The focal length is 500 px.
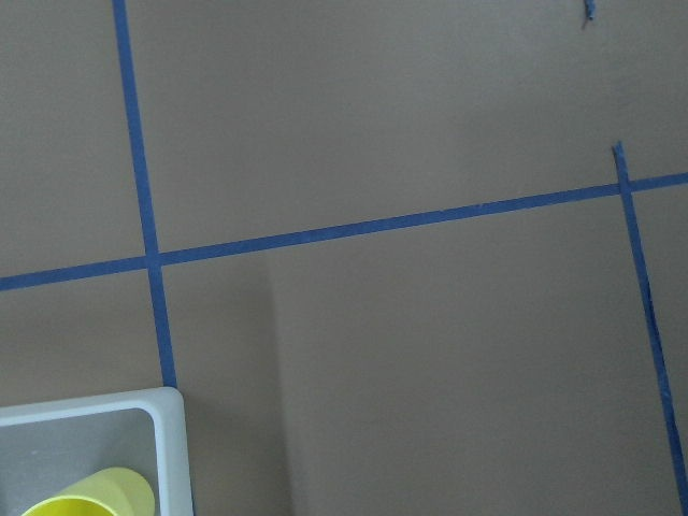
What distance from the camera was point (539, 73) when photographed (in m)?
0.436

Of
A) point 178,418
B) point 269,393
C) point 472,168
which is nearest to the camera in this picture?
point 178,418

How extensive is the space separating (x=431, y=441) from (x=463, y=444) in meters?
0.027

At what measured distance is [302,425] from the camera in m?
0.391

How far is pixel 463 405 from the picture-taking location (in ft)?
1.334

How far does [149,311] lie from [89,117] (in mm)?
159

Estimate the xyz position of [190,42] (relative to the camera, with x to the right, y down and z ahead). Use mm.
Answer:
(-125, -177, 405)

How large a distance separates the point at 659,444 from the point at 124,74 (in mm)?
538

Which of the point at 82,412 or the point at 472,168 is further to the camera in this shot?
the point at 472,168

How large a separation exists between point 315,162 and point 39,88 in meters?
0.223

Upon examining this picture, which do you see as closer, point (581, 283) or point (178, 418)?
point (178, 418)

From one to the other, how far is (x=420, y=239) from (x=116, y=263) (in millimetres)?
241

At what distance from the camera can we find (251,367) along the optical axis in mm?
391

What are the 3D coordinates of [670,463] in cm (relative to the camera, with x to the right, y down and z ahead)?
(27.6, 17.2, 42.2)

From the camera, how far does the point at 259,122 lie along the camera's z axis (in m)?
0.406

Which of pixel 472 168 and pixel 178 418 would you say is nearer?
pixel 178 418

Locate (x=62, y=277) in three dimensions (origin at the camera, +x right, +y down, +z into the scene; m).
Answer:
(-0.215, 0.013, 0.381)

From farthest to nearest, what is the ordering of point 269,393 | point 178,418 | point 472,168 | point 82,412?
point 472,168
point 269,393
point 178,418
point 82,412

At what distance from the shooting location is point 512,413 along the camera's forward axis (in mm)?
411

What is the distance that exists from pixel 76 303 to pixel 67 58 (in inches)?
7.62

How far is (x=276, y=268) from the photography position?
0.399 m

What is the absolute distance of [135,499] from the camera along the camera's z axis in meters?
0.336

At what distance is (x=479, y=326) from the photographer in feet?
1.357
